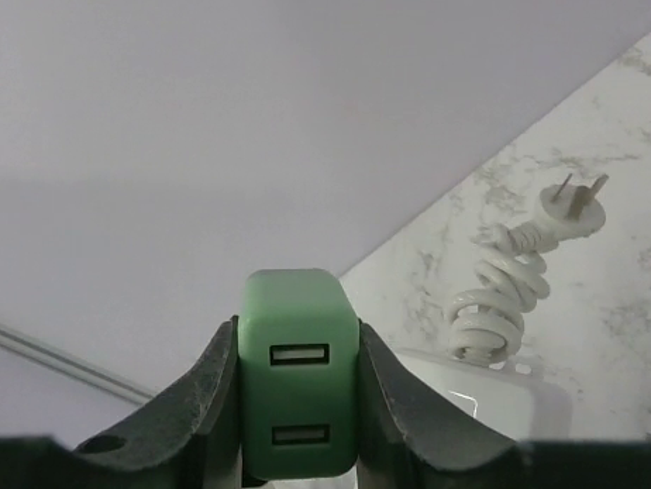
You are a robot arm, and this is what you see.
Quick sanity check: the point at (379,188) more than 300 millimeters out from the camera? Answer yes or no.

yes

How distant is the point at (293,217) from the point at (323,68)? Give it in millimetres. A rough figure will do. Reply in plain English.

Measured point to point, the point at (323,68) and the point at (293,217) are 204 millimeters apart.

Compute the depth of the point at (293,217) in camera coordinates. Give it in millimetres. A rough figure will do. Reply in plain English.

From the viewpoint of this photo, the point at (293,217) is 682 millimeters away.

In this image, which is closer: the point at (323,68) or the point at (65,384)? Reply in plain English.

Comparing how far the point at (323,68) and the point at (65,384) are from the camera, the nearer is the point at (323,68).

Tell me how far into the scene the point at (637,85) sits, measured from the camera. Give it in millimetres. A rough figure will do. Reply in plain English.

The point at (637,85) has a depth from the camera of 463 millimeters.

Pick the nearer of the point at (351,227) and the point at (644,319). Reply in plain English.

From the camera's viewpoint, the closer of the point at (351,227) and the point at (644,319) is the point at (644,319).

